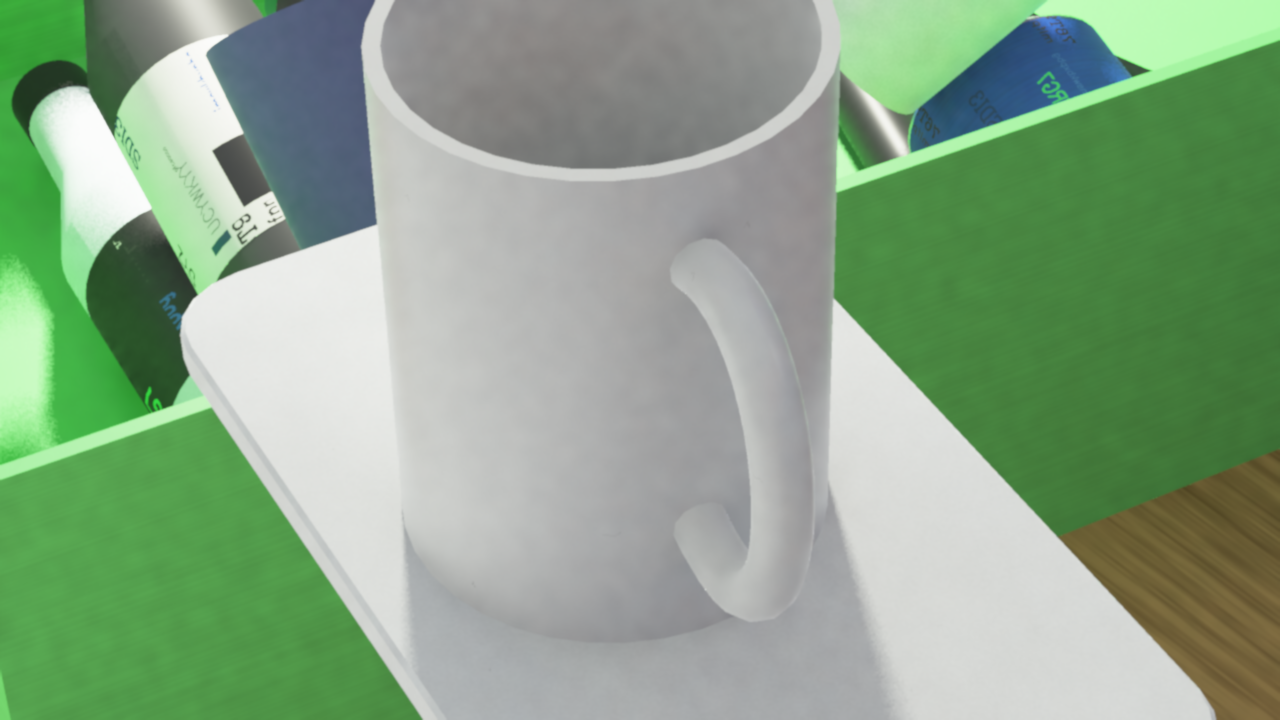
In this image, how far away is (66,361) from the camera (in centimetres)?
109.8

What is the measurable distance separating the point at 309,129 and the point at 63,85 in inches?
11.15

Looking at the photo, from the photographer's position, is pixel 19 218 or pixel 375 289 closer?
pixel 375 289

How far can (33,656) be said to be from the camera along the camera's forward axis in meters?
0.847

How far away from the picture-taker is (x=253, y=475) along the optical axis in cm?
84.7

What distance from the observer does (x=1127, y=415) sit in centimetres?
101.0

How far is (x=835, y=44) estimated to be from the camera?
0.525 m

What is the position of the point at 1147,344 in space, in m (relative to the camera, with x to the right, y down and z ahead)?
(0.155, -0.005, 0.994)

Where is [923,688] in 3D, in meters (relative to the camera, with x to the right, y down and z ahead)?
(0.048, 0.056, 0.555)

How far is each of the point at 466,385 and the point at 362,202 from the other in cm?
35.4

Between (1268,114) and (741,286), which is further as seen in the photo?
(1268,114)

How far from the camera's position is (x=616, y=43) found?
0.573 meters

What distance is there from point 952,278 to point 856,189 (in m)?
0.056

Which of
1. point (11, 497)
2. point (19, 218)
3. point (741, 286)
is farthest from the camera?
point (19, 218)

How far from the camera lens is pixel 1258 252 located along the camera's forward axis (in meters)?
0.993

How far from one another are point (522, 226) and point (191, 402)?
0.336m

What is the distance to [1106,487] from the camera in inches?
40.41
